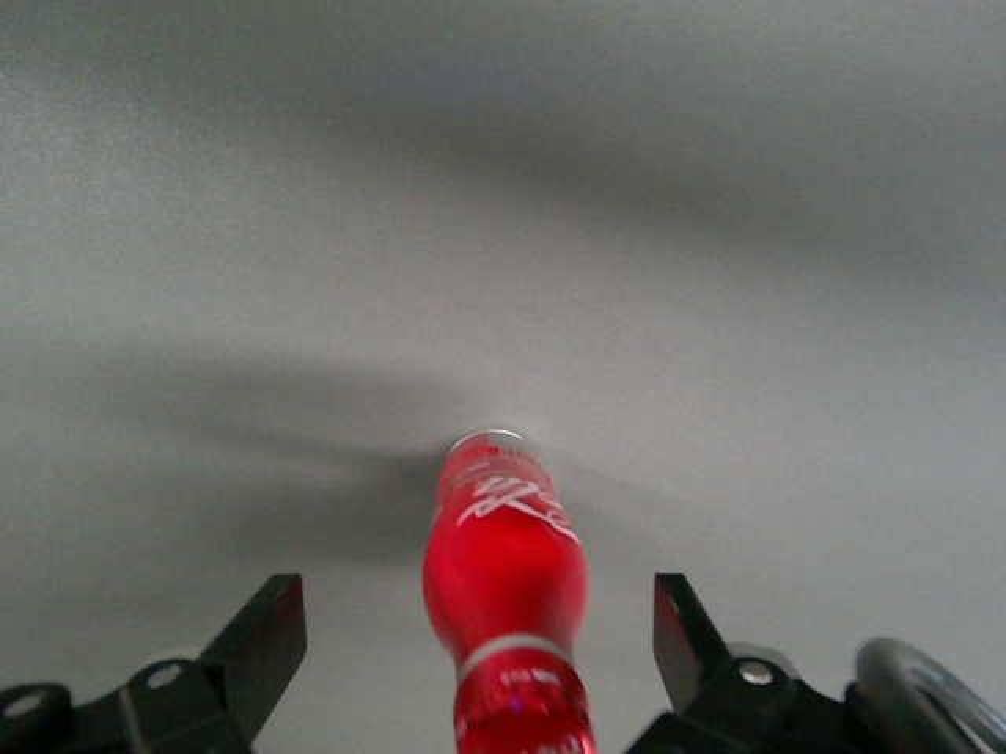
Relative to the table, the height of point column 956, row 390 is 0 cm.
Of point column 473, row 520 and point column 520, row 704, point column 520, row 704 is higher.
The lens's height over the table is 27 cm.
